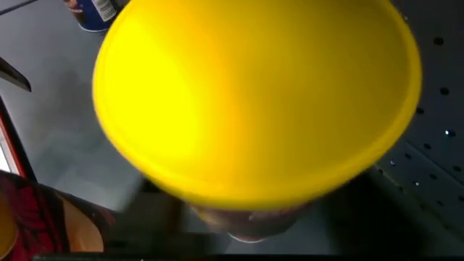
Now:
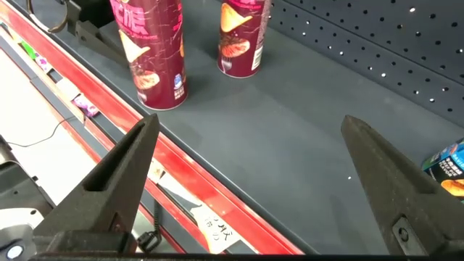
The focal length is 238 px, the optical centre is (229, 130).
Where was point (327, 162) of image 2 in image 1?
out of view
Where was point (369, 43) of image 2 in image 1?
out of view
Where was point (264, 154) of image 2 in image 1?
out of view
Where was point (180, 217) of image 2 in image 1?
out of view
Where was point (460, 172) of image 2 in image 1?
out of view
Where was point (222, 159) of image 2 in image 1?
out of view
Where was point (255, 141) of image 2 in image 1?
out of view
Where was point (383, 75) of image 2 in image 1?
out of view
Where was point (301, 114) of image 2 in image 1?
out of view
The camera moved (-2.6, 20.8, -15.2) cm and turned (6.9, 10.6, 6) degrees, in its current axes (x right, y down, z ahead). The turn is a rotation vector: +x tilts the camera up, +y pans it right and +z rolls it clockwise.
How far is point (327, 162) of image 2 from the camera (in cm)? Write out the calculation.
In image 1: out of view, so can't triangulate
Depth by eye ≈ 27.3 cm
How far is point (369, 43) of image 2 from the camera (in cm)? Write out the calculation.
In image 1: out of view, so can't triangulate
Depth by eye ≈ 35.1 cm
